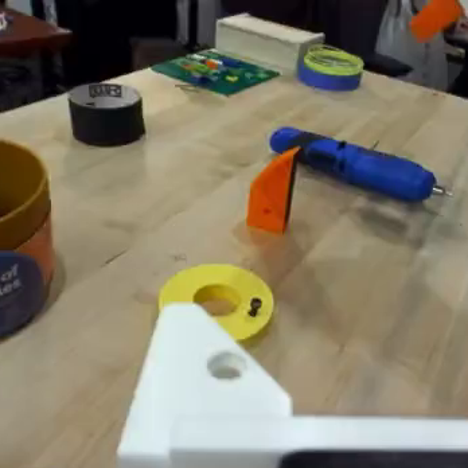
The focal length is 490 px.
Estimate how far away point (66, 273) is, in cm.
40.2
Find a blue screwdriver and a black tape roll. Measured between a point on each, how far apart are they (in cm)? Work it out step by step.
Blue screwdriver: at (381, 172), depth ≈ 55.4 cm
Black tape roll: at (106, 112), depth ≈ 56.9 cm
Difference in the image plane ≈ 32.4 cm
Depth difference = 56.9 − 55.4 = 1.5 cm
Total distance = √(difference in the image plane² + depth difference²) = √(32.4² + 1.5²) = 32.4 cm
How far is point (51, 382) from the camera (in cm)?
31.9
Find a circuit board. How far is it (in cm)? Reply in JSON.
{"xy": [222, 74], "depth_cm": 83.4}
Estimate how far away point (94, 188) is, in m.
0.51
